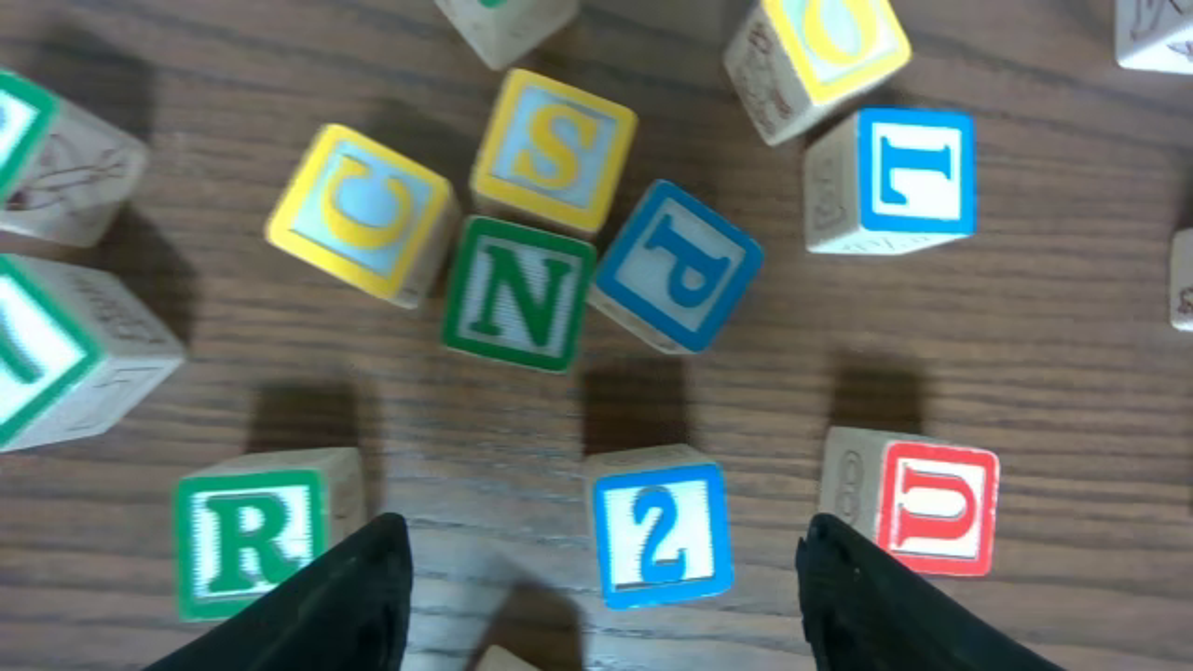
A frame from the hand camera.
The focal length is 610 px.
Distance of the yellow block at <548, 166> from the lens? The yellow block at <548, 166> has a depth from the camera of 13 cm.
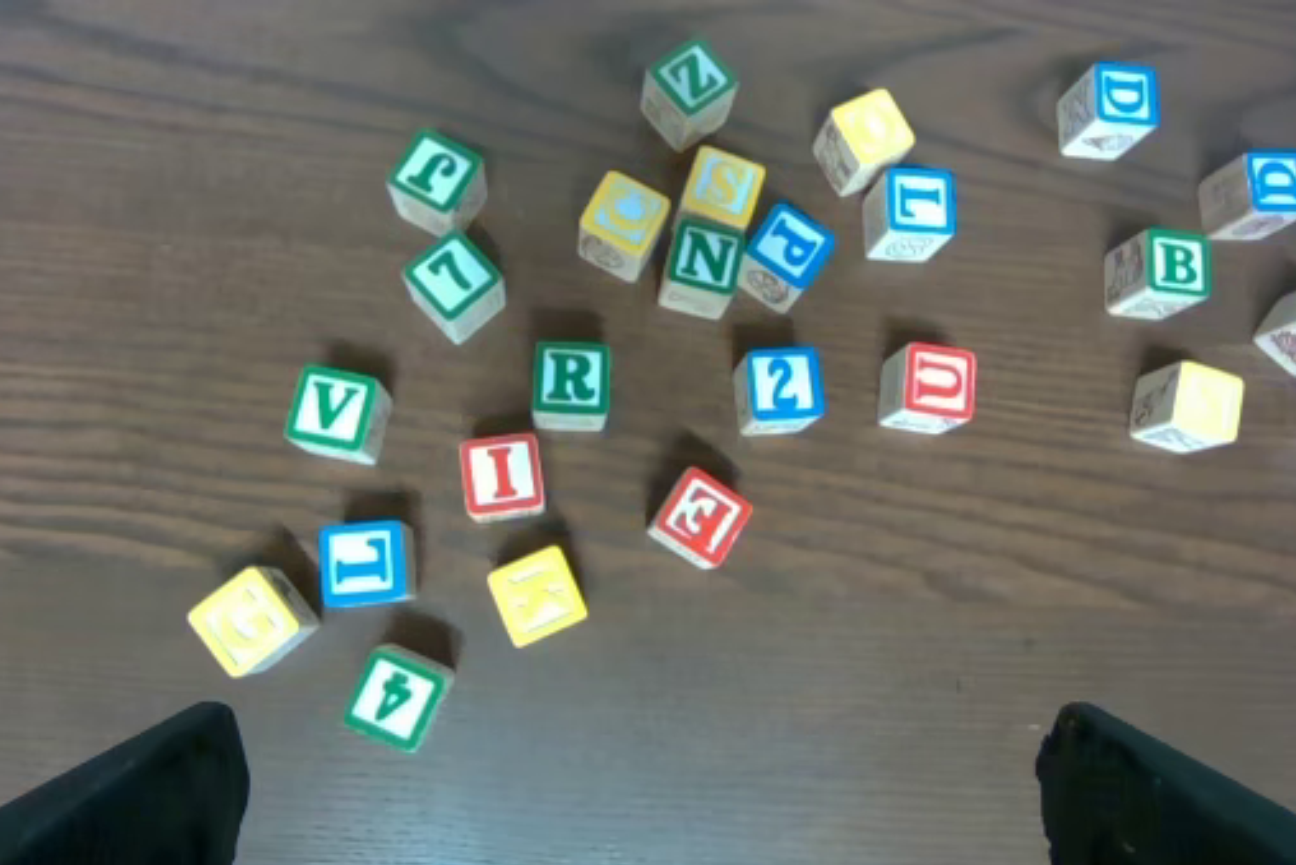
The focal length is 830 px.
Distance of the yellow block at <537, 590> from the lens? The yellow block at <537, 590> has a depth from the camera of 32 cm.
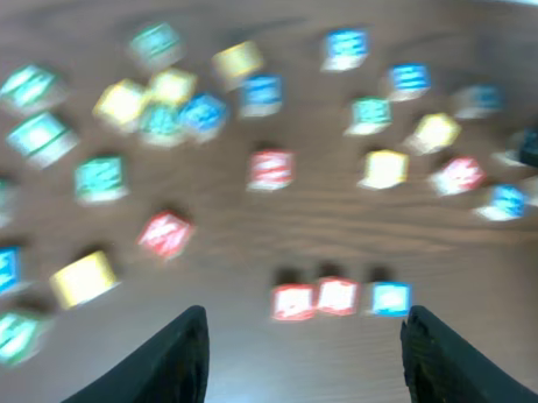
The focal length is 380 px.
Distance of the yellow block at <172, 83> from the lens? The yellow block at <172, 83> has a depth from the camera of 36 cm.
